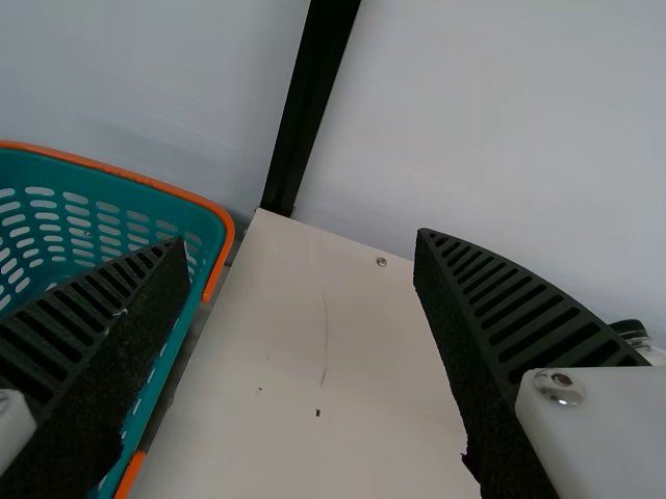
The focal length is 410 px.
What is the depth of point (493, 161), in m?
0.499
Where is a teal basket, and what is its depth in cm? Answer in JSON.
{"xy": [73, 217], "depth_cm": 50.1}
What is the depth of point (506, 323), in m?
0.081
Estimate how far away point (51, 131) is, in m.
0.574
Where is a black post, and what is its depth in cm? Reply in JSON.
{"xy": [329, 21], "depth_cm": 38.0}
